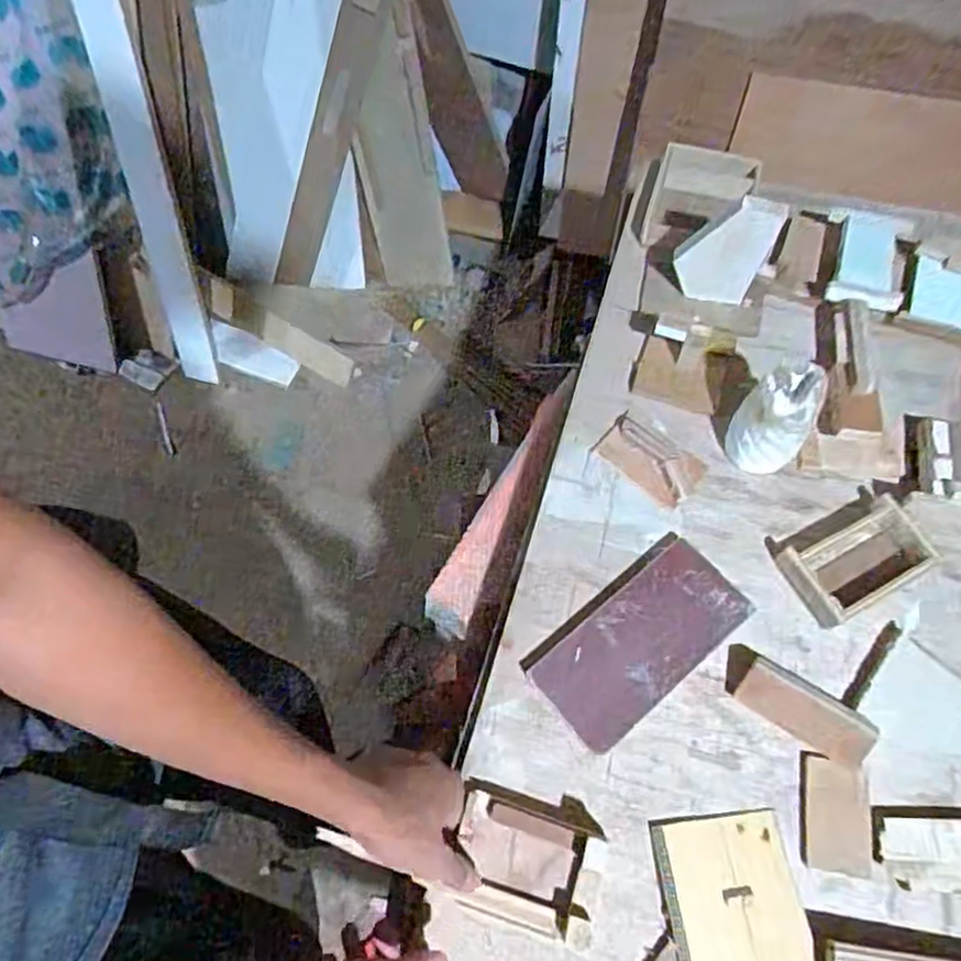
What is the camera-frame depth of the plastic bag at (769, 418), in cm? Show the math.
Edge pixels: (810, 362), (745, 472)
Real size parallel to the image plane ≈ 11.8 cm
Size in pixels = √((810 − 745)² + (472 − 362)²) = 128 px
Focal length ≈ 690 px
Distance from the camera = focal length × real size / size in pixels = 690 × 11.8 / 128 = 63.6 cm
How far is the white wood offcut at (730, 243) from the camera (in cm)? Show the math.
Edge pixels: (756, 197), (694, 300)
Real size parallel to the image plane ≈ 12.2 cm
Size in pixels = √((756 − 694)² + (300 − 197)²) = 120 px
Distance from the camera = focal length × real size / size in pixels = 690 × 12.2 / 120 = 70.2 cm
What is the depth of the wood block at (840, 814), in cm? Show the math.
Edge pixels: (834, 761), (834, 873)
Real size parallel to the image plane ≈ 8.9 cm
Size in pixels = 873 − 761 = 112 px
Distance from the camera = focal length × real size / size in pixels = 690 × 8.9 / 112 = 54.8 cm
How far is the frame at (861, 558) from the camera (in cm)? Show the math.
Edge pixels: (791, 587), (908, 514)
Real size parallel to the image plane ≈ 12.4 cm
Size in pixels = √((908 − 791)² + (587 − 514)²) = 138 px
Distance from the camera = focal length × real size / size in pixels = 690 × 12.4 / 138 = 62.0 cm
